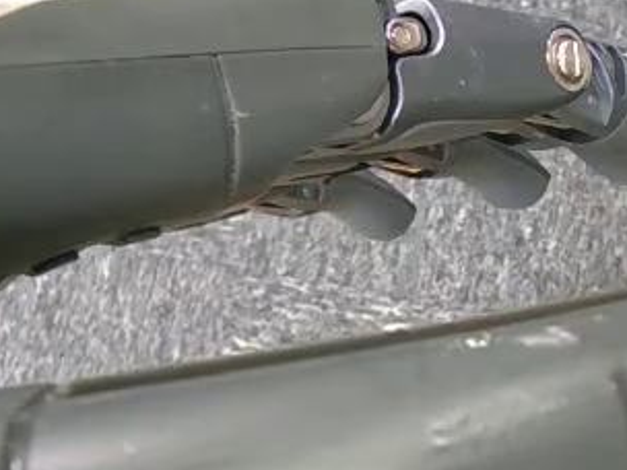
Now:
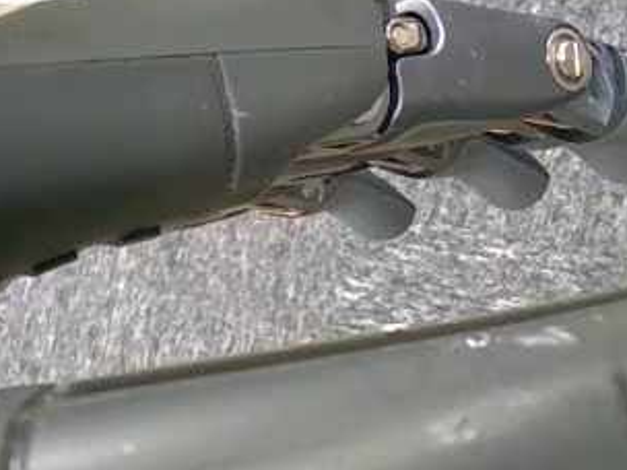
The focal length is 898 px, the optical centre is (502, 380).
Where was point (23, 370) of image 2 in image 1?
out of view
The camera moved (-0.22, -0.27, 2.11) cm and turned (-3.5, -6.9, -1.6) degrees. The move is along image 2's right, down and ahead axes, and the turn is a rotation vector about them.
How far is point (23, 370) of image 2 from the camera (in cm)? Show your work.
In image 1: out of view, so can't triangulate
Depth: about 103.4 cm
